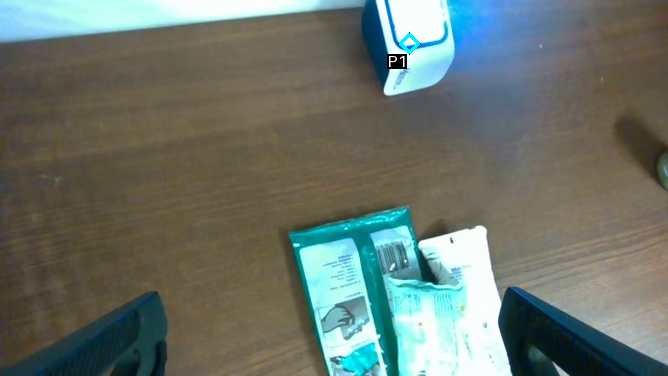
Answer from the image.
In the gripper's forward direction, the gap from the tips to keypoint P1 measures 35.3 cm.
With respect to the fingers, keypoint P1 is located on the right.
